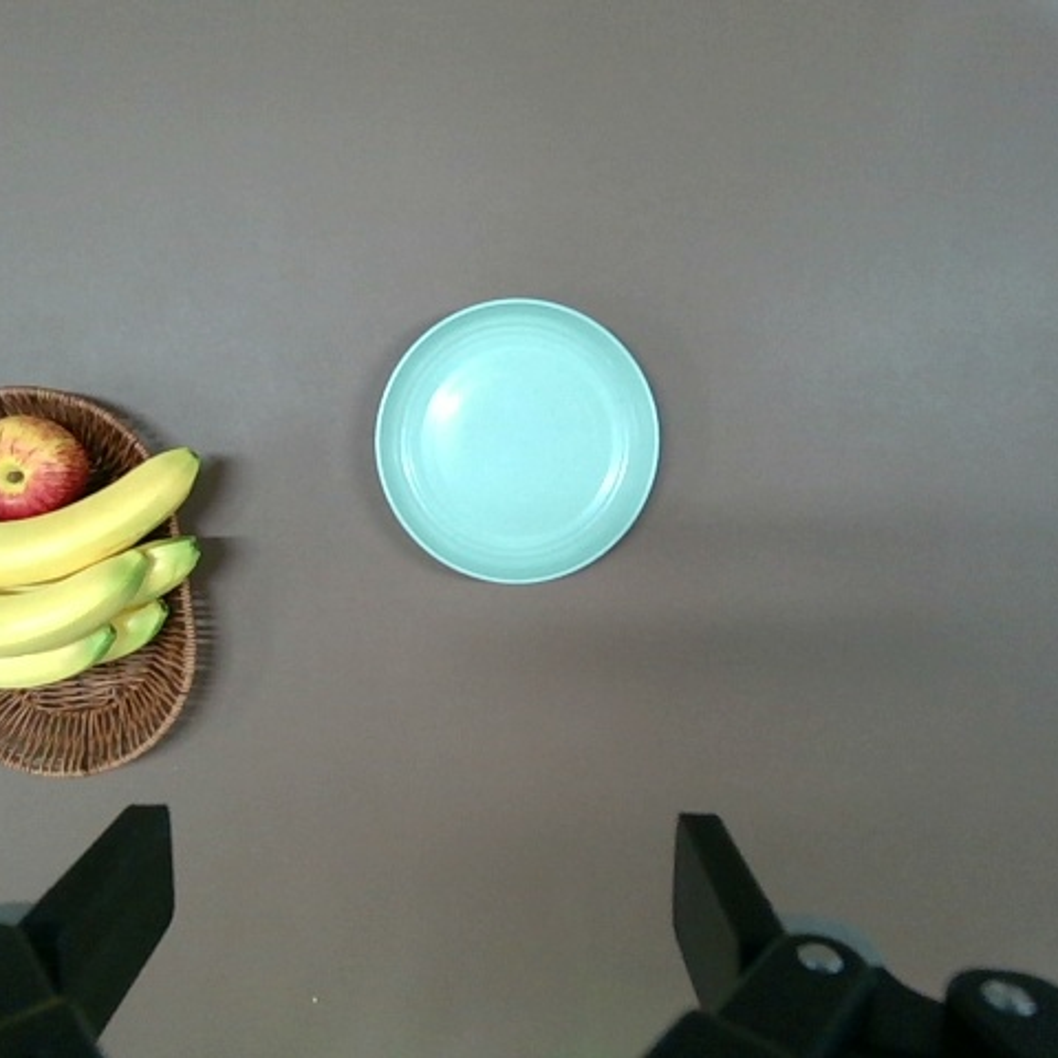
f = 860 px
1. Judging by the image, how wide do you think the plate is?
20.0 cm
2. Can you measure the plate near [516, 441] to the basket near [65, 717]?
39.5 cm
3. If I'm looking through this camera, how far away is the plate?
61.9 cm
